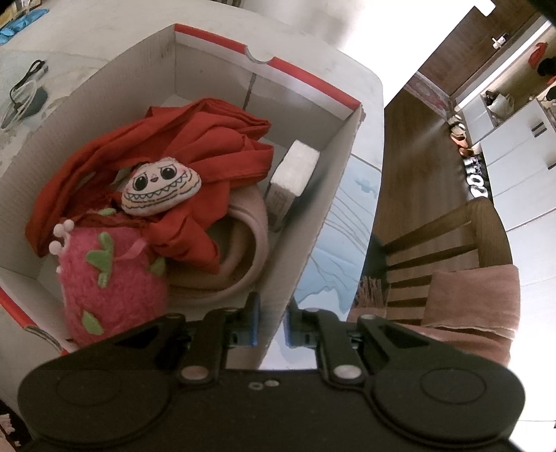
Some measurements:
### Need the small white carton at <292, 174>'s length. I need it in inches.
Approximately 2.5 inches

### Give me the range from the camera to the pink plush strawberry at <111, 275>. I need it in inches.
Approximately 4.5 inches

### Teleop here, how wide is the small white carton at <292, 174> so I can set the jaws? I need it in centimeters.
Approximately 2.5 centimeters

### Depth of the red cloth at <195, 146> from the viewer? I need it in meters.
Approximately 0.172 meters

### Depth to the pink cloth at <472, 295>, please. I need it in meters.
Approximately 0.365 meters

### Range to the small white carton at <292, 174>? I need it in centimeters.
Approximately 18.6 centimeters

